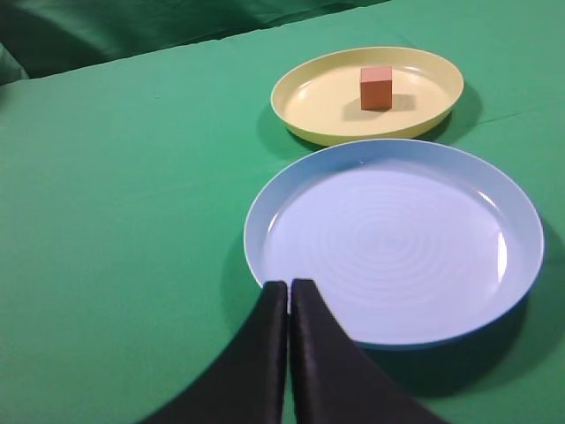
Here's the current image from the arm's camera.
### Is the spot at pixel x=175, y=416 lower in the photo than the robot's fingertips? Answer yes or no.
Yes

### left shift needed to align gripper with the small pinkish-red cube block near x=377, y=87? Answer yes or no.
No

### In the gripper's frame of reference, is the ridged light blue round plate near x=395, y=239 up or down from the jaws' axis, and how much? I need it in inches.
2.7 in down

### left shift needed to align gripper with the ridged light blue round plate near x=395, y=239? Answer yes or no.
No

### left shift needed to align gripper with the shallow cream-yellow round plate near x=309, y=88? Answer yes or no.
No

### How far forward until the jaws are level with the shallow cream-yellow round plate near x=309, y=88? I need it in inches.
16.8 in

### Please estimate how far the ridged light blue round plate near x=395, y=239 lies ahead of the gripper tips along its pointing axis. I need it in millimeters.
184 mm

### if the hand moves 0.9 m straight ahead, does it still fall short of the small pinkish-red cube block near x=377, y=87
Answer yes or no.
No

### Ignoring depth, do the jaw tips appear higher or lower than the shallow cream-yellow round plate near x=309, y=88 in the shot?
Lower

